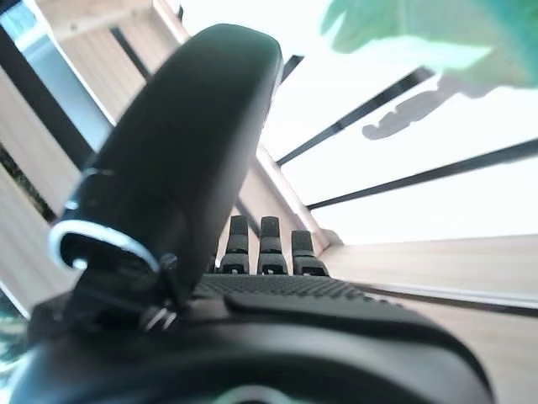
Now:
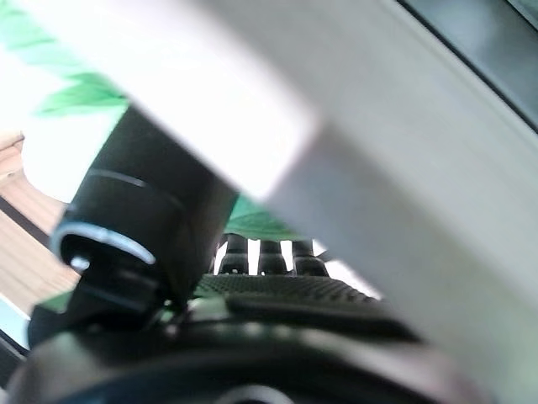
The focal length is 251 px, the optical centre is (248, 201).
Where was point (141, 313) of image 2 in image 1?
on the gripper
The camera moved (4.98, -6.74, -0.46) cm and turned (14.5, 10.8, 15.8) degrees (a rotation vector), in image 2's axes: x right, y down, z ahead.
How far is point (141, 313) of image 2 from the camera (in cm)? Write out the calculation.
Match in image 1: it moves with the camera, so can't triangulate
Estimated depth ≈ 5.2 cm
